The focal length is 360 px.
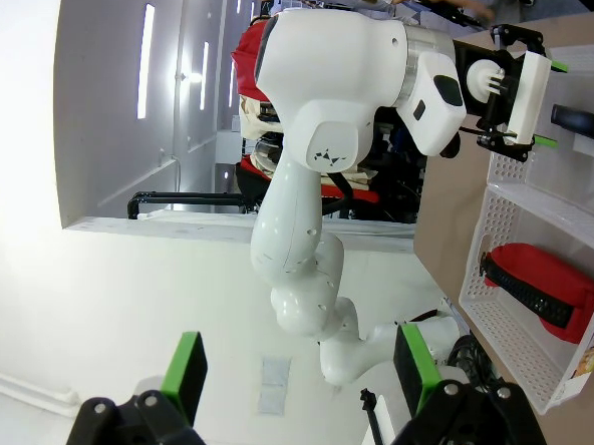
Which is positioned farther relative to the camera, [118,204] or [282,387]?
[118,204]

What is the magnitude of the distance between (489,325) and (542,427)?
19.0 centimetres

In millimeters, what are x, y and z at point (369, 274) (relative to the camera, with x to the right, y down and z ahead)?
(382, 270, 1871)

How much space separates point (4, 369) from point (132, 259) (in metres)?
2.007

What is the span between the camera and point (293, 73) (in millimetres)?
293

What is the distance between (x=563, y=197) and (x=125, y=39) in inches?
115.62

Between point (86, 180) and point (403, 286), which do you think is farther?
point (86, 180)

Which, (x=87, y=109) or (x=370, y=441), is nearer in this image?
(x=370, y=441)

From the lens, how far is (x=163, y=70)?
3239mm

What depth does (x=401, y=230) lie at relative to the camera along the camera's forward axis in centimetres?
217.4

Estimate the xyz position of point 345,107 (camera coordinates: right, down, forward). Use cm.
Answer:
(4.3, -10.3, 31.4)

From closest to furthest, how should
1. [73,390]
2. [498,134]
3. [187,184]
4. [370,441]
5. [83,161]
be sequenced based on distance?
[498,134], [370,441], [83,161], [73,390], [187,184]

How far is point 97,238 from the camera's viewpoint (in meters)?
1.891

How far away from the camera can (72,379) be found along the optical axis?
225.5cm

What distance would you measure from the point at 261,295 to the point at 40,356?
190.9 cm

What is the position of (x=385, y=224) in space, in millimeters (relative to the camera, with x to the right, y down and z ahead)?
(562, 8, 2261)

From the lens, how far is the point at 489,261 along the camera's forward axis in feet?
1.493

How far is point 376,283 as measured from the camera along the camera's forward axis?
188.7 cm

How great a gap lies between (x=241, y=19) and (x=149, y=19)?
110.52 inches

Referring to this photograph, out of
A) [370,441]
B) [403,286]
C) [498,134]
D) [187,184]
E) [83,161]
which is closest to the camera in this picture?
[498,134]

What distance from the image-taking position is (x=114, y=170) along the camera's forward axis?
2571mm

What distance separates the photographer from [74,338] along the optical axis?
212.3 cm

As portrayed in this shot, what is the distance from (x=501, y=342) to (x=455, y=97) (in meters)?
0.378
